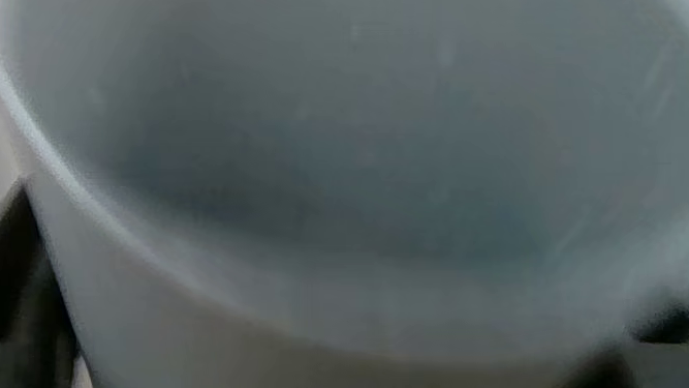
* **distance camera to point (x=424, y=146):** 107 millimeters
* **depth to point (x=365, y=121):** 110 millimeters
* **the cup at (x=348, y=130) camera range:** 112 millimeters
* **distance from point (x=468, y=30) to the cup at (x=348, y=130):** 25 millimeters
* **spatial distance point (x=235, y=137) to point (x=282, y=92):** 11 millimeters
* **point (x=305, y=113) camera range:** 111 millimeters
